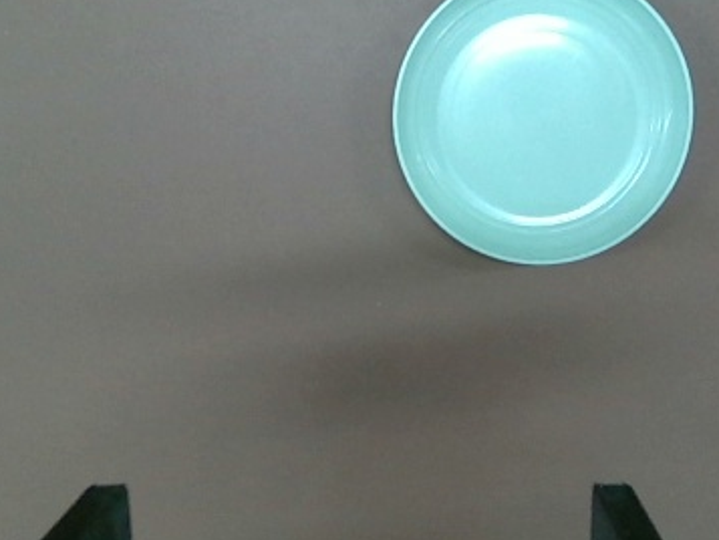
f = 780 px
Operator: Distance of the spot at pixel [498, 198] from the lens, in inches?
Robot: 20.9 inches
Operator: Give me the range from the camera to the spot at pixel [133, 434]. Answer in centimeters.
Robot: 60.0 centimeters
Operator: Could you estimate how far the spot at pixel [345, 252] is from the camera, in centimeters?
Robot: 55.6 centimeters
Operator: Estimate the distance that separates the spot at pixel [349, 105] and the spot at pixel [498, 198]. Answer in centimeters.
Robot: 12.1 centimeters
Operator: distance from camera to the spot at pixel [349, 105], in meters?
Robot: 0.532 meters
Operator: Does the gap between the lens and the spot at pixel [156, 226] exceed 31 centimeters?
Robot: Yes
